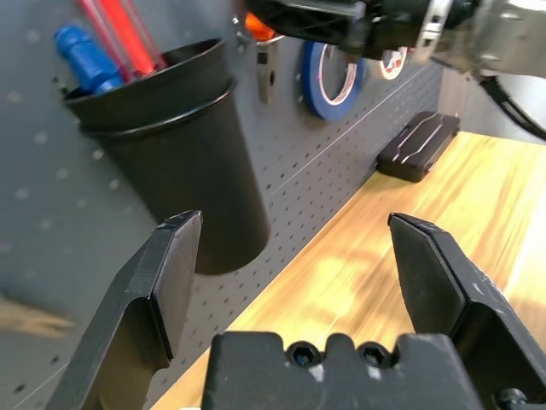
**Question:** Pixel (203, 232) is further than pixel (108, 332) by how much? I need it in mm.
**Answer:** Roughly 115 mm

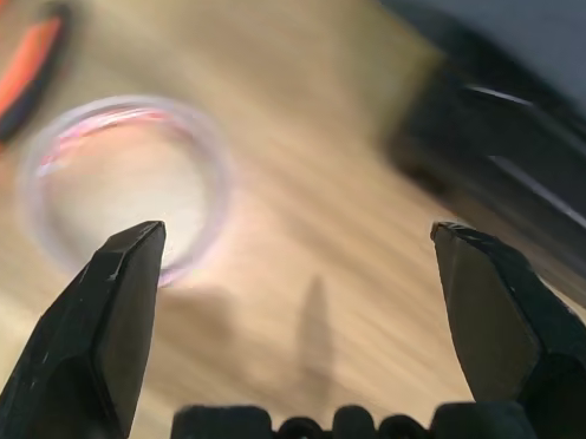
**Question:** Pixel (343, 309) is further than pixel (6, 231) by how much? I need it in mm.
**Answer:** Roughly 40 mm

